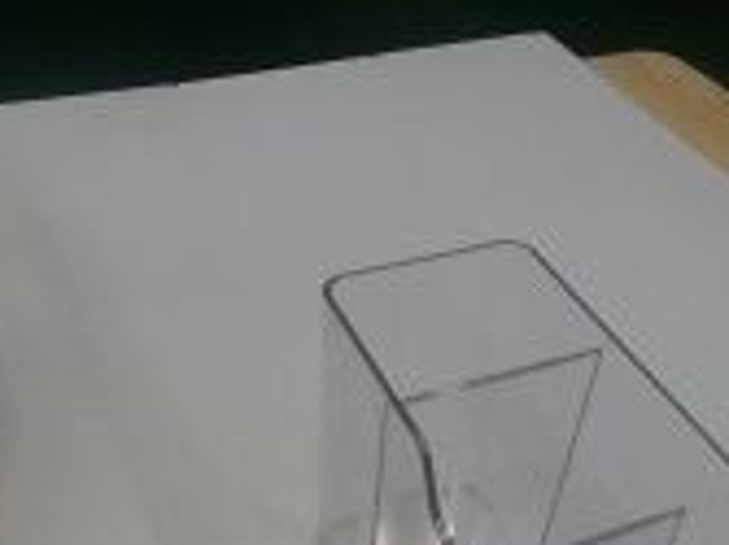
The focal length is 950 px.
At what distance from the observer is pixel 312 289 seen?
0.409 metres

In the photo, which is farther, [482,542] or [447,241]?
[447,241]

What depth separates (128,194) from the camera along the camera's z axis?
1.504 ft

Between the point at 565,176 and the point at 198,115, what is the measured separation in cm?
19.9

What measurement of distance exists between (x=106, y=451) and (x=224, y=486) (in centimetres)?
4.5

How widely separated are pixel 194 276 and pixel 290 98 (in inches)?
6.83

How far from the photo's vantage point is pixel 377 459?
227 millimetres

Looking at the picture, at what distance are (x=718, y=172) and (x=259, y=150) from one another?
241mm

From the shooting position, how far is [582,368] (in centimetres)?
23.8

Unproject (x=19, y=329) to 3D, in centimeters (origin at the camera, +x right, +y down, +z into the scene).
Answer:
(-13.9, 2.3, 37.6)

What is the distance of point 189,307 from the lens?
1.293 feet

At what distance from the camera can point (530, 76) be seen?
0.593m

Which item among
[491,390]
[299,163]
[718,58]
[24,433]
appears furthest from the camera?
[718,58]

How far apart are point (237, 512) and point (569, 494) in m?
0.114

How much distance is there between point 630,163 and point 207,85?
24.0 centimetres

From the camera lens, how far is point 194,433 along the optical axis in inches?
13.25

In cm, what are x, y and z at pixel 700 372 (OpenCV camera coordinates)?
(13.4, 4.1, 38.1)

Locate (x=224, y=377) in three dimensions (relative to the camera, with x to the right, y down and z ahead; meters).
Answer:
(-0.054, 0.041, 0.362)

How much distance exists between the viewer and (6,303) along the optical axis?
389mm

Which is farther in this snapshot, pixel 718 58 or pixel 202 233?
pixel 718 58

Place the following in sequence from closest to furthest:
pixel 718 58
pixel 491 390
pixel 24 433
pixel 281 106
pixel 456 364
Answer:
pixel 491 390 → pixel 456 364 → pixel 24 433 → pixel 281 106 → pixel 718 58

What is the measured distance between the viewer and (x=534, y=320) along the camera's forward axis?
0.262 metres

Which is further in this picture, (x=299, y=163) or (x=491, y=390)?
(x=299, y=163)
